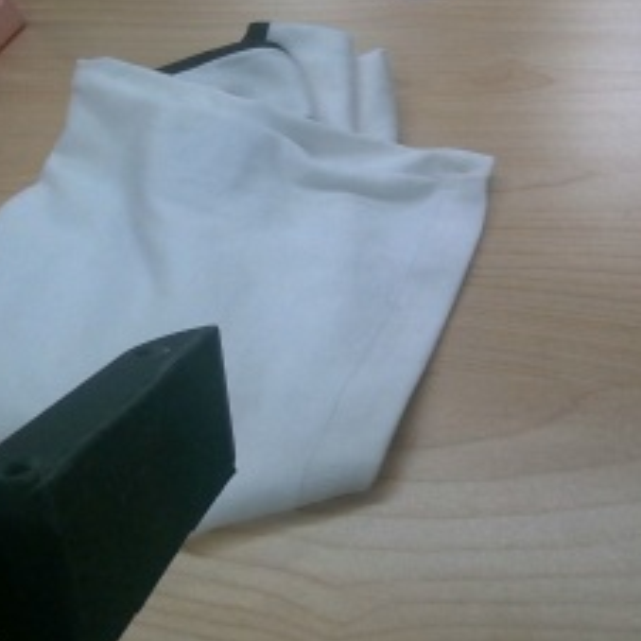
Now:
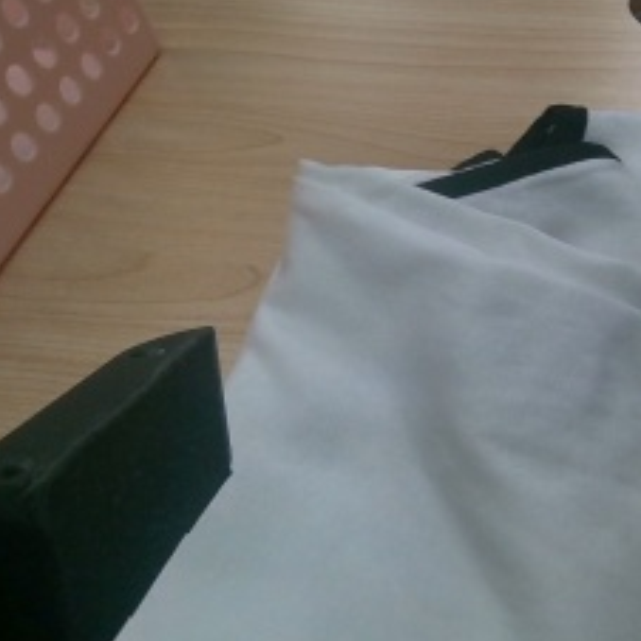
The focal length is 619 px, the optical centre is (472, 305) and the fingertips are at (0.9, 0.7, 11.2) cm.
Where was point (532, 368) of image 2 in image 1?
[198, 161]
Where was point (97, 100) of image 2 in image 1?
out of view
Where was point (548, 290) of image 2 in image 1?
[214, 119]
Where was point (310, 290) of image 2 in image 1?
[77, 138]
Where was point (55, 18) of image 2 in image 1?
out of view
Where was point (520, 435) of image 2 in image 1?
[181, 194]
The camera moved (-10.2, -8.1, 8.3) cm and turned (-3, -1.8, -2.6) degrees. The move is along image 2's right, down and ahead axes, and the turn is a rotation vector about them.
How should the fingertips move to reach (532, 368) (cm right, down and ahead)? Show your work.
Match in image 1: (198, 161)
Lens distortion: small
Corrected for the turn = (198, 161) rotated by (3, 1.8, 2.6) degrees = (225, 117)
Disparity in x = 225 − 532 = -307 px
Pixels from centre = 225 − 472 = -247 px
Depth = (focal length × move right − pixels from centre × move ahead) / disparity = (619 × (-10.2) − (-247) × 8.3) / (-307) = (-6313.8 − (-2050.1)) / (-307) = -4263.7 / (-307) = 13.9 cm
Right of the camera = (x − centre x) × depth / focal length = (532 − 472) × 13.9 / 619 = 1.3 cm
Down from the camera = (y − centre y) × depth / focal length = (368 − 305) × 13.9 / 619 = 1.4 cm
From the fingertips = (right, down, depth) − fingertips = (1.3, 1.4, 13.9) − (0.9, 0.7, 11.2) = (0.4, 0.7, 2.7) cm
Would closing now pinch that exact spot? no
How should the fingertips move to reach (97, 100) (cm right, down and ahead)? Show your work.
Match in image 1: out of view, so can't triangulate
Depth by eye ≈ 23.7 cm
Right of the camera ≈ -14.5 cm
Down from the camera ≈ -7.9 cm
From the fingertips = (right, down, depth) − fingertips = (-14.5, -7.9, 23.7) − (0.9, 0.7, 11.2) = (-15.4, -8.6, 12.5) cm
Would closing now pinch that exact spot? no
